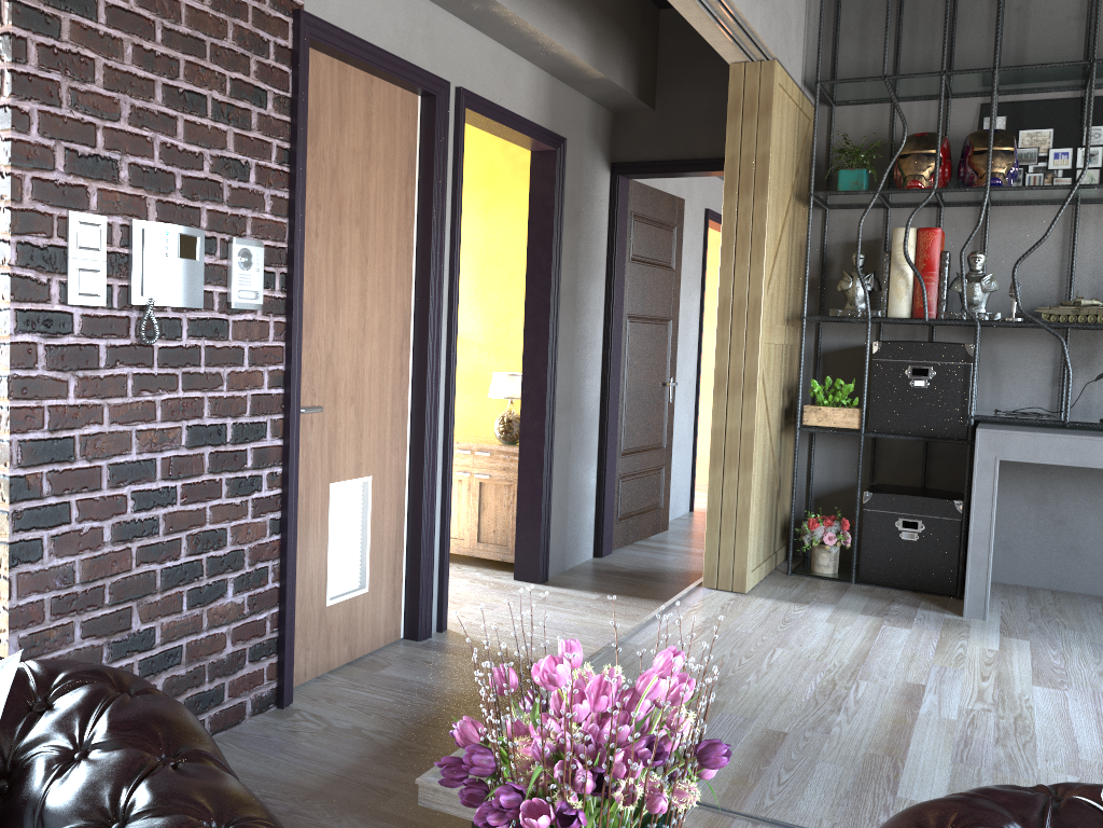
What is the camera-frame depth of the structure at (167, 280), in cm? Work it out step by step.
Edge pixels: (155, 221), (152, 343)
Real size parallel to the image plane ≈ 37.8 cm
Size in pixels = √((155 − 152)² + (343 − 221)²) = 122 px
Focal length ≈ 960 px
Distance from the camera = focal length × real size ÷ size in pixels = 960 × 37.8 ÷ 122 = 297.4 cm
